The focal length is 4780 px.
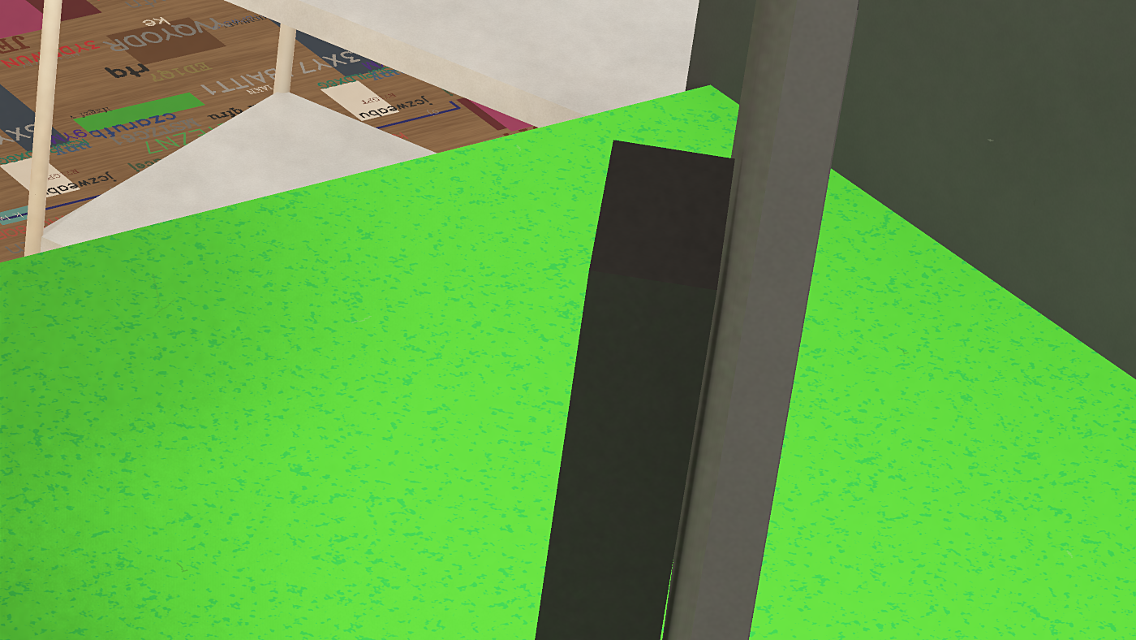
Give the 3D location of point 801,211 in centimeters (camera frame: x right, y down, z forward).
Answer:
(3.2, -1.5, 64.7)

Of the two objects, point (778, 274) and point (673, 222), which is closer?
point (778, 274)

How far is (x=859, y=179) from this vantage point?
61.52 inches

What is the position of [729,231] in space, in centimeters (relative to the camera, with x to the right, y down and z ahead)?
(3.4, -1.8, 99.3)

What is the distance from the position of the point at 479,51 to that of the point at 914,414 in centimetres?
65.9

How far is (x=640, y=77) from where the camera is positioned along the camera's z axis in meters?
2.067

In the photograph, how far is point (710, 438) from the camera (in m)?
0.803

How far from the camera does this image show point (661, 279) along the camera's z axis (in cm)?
92.2

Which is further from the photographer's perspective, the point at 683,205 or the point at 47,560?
the point at 47,560

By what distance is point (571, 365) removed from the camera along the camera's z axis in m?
1.442

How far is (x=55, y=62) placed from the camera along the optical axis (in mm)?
2181

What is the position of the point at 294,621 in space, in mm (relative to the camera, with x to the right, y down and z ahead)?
(-75, 82, 1305)

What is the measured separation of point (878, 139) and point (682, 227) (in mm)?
616

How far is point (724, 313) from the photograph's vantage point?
876 millimetres

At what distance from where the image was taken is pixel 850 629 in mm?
1337

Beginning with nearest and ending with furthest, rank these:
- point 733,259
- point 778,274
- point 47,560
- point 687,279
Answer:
point 778,274
point 733,259
point 687,279
point 47,560

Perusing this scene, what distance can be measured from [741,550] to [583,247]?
834mm

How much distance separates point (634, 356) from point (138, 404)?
0.483 m

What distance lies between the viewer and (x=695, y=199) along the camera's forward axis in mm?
952

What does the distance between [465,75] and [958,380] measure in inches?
24.71

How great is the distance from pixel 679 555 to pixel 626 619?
1.18 inches

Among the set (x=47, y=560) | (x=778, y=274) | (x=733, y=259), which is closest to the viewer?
(x=778, y=274)
